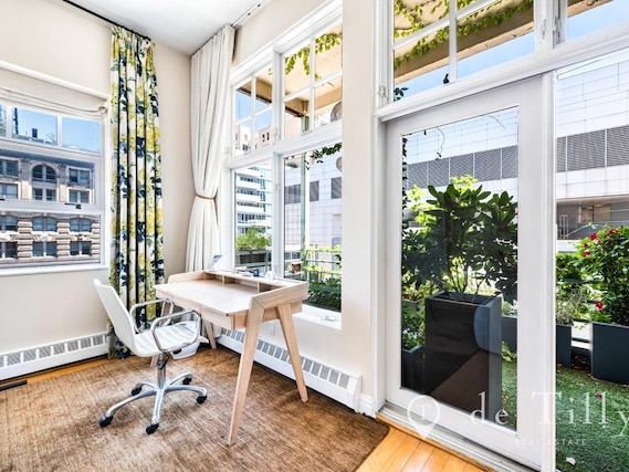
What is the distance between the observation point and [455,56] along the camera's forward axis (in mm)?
1682

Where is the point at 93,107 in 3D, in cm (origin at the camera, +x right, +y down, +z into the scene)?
(-212, -124, 296)

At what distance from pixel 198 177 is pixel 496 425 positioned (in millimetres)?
3335

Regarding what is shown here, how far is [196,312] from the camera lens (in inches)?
80.3

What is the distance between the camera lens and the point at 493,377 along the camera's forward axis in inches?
61.5

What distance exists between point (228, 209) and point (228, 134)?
2.74 ft

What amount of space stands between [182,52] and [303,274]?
116 inches

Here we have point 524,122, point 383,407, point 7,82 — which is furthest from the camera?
point 7,82

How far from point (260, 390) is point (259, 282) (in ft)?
2.65

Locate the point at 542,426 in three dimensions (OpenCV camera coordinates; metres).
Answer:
(1.07, 0.90, 1.35)

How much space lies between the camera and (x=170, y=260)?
133 inches

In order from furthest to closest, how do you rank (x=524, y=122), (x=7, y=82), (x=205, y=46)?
(x=205, y=46) > (x=7, y=82) > (x=524, y=122)

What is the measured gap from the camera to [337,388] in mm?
2059

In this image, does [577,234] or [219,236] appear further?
[219,236]

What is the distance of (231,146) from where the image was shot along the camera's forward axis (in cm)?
338

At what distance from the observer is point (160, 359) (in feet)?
6.83

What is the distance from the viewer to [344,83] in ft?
6.77

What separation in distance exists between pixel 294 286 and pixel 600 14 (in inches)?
81.7

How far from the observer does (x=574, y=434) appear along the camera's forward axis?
1489 millimetres

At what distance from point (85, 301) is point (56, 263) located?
1.43 feet

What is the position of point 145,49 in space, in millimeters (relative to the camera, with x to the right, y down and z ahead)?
(-1728, -1918, 3129)

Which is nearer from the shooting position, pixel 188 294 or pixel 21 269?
pixel 188 294
